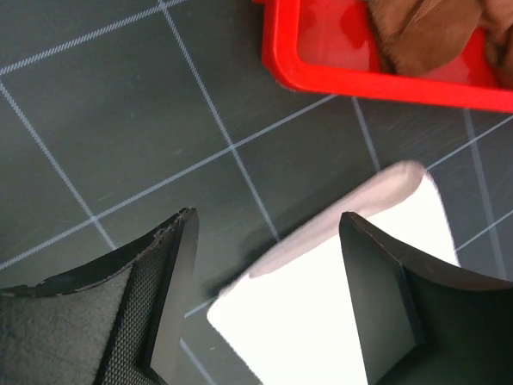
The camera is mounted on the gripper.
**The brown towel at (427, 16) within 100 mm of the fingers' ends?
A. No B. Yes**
A

